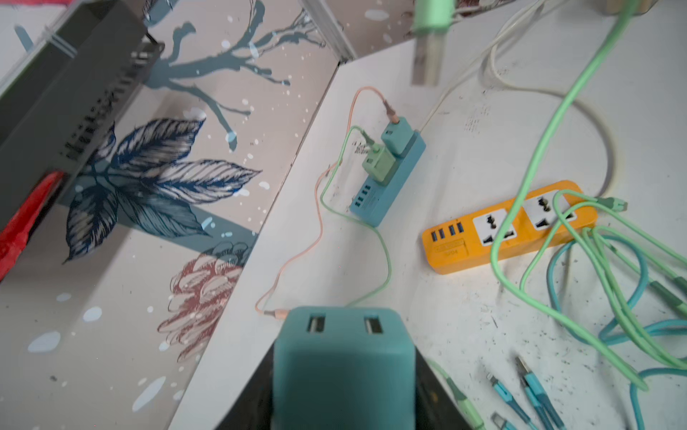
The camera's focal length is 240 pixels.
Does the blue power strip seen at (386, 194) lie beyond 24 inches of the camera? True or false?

False.

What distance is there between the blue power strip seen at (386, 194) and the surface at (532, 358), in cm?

24.2 centimeters.

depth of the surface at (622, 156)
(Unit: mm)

249 millimeters.

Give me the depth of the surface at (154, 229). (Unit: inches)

19.0 inches.

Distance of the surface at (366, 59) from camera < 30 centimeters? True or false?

False.

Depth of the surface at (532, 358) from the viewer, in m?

0.226 meters.

